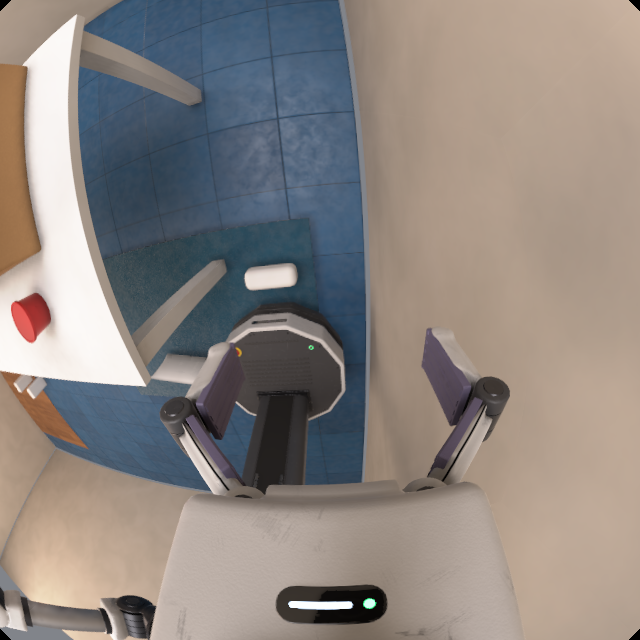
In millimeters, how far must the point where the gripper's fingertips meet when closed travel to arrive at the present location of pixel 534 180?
209

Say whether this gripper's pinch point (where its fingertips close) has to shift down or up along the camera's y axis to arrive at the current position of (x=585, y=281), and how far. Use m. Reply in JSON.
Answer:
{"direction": "up", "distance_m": 0.043}

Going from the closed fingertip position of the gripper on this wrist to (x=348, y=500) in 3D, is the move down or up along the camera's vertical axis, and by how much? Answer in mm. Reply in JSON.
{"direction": "down", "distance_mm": 21}

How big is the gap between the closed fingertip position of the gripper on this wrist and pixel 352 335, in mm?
1193

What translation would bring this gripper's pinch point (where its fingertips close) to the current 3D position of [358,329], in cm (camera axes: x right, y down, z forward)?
(18.2, 2.9, 116.4)

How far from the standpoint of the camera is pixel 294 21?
593 millimetres

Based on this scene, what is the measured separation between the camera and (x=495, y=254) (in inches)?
8.91

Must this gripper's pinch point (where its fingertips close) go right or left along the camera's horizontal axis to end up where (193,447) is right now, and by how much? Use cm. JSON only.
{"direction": "left", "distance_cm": 5.1}

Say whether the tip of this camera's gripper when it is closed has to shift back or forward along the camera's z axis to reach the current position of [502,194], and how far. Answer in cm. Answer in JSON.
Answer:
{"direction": "forward", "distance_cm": 5.7}

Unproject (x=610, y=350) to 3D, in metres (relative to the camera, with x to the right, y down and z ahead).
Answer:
(0.177, 0.019, 0.093)

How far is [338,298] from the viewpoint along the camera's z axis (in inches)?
47.99

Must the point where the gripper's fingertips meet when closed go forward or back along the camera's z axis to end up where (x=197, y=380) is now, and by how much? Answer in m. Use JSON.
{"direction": "back", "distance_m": 0.029}

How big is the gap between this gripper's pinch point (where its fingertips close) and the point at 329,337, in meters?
0.950

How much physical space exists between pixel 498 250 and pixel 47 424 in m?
4.698

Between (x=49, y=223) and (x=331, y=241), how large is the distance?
0.985 m

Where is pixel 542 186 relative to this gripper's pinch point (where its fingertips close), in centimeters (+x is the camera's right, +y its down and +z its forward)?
(16.5, -12.0, 0.2)

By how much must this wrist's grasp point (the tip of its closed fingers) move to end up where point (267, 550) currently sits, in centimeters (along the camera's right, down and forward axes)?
(-1.6, 2.7, -9.8)

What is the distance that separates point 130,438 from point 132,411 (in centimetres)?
53.6

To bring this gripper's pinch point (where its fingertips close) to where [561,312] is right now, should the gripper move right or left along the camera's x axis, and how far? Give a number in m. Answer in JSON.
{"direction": "right", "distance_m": 0.172}

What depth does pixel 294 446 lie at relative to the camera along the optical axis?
2.907 feet
